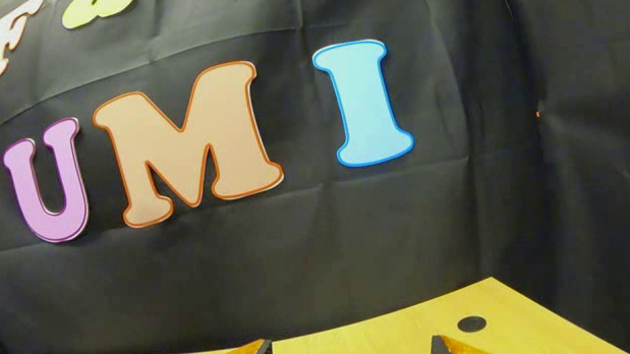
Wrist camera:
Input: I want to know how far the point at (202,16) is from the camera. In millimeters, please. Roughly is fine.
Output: Estimated at 638 mm.
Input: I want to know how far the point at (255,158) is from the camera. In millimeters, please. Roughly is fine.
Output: Estimated at 636 mm.
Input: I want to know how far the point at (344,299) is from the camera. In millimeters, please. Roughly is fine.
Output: Estimated at 647 mm.
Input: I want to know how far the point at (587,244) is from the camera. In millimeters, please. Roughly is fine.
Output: Estimated at 664 mm.
